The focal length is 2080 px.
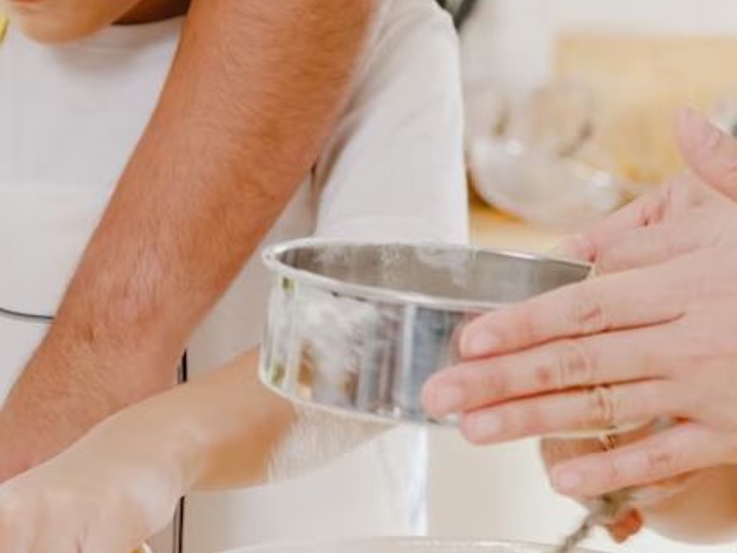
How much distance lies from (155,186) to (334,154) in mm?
186

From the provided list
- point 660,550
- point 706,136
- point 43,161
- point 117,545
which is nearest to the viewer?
point 706,136

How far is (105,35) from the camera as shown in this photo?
1.47 meters

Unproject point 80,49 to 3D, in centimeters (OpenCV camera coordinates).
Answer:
(-20, -16, 148)

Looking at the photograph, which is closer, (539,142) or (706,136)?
(706,136)

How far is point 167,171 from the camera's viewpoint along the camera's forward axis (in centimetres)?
125

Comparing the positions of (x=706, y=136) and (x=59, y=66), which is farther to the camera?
(x=59, y=66)

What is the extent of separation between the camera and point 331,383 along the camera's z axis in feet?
2.71

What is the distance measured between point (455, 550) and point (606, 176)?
204 cm

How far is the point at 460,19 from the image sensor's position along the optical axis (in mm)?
3499

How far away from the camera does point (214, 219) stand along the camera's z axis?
49.1 inches

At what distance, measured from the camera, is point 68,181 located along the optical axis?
145 cm

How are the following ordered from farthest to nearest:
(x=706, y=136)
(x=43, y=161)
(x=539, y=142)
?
(x=539, y=142) > (x=43, y=161) > (x=706, y=136)

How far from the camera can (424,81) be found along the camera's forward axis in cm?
139

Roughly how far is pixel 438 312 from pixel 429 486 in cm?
187

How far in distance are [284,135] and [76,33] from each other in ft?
0.56

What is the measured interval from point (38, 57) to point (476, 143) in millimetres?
1710

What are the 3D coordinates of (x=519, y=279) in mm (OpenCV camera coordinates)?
(69, 2, 956)

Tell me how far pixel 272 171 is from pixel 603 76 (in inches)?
85.0

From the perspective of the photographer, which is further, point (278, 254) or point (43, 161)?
point (43, 161)

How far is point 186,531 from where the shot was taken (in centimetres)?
144

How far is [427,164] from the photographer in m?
1.36

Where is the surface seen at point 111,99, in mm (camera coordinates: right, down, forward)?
(-180, -124, 1463)
